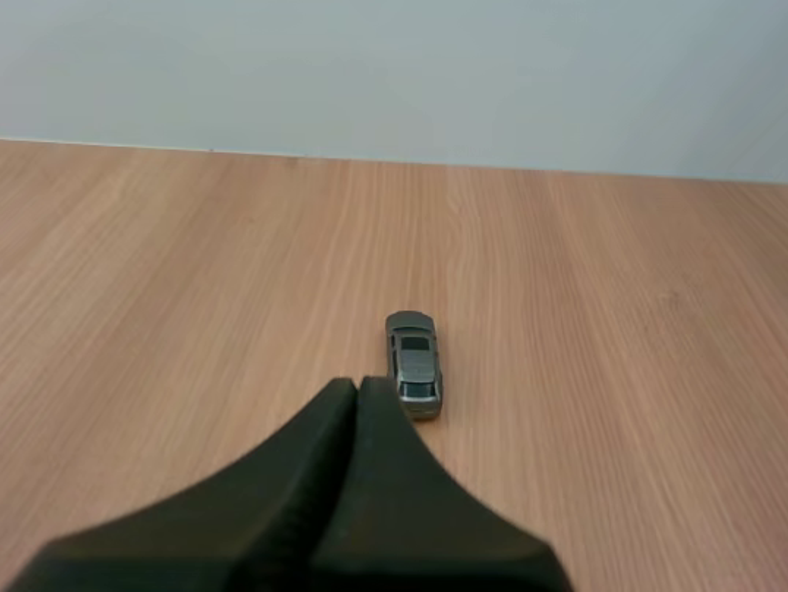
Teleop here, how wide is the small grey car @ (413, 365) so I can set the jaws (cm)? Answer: About 2.5 centimeters
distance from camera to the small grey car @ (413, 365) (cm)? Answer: About 26.9 centimeters
